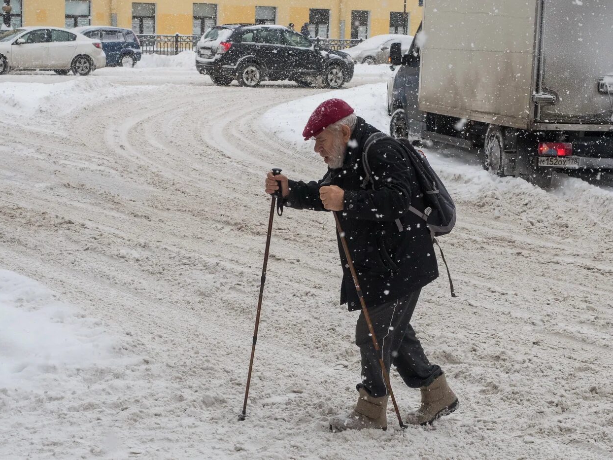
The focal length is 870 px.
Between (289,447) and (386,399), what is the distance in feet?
1.72

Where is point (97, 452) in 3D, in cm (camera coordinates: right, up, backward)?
(-93, -99, -385)

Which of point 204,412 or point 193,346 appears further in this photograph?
point 193,346

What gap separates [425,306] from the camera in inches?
243

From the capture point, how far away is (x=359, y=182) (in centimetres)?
397

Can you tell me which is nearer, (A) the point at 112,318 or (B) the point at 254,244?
(A) the point at 112,318

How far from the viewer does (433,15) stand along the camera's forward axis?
12.3m

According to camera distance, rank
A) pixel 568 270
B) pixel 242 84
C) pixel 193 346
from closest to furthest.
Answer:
1. pixel 193 346
2. pixel 568 270
3. pixel 242 84

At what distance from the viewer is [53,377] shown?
459 cm

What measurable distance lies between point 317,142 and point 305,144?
9.60 m

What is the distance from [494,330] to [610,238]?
3.00m

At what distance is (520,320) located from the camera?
5924 millimetres

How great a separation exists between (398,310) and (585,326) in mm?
2301

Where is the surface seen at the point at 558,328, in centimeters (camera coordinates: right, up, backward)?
(167, -65, -577)

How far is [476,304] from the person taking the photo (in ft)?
20.5

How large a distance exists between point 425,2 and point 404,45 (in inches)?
966

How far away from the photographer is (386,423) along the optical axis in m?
4.20

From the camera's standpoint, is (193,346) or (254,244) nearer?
(193,346)

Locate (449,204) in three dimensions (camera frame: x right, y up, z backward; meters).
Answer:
(0.67, 0.12, -4.06)

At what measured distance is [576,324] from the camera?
5858 millimetres

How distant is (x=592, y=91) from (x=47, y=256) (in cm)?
612

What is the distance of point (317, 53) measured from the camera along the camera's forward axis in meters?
25.3

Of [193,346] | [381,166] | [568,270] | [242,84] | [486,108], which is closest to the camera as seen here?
[381,166]
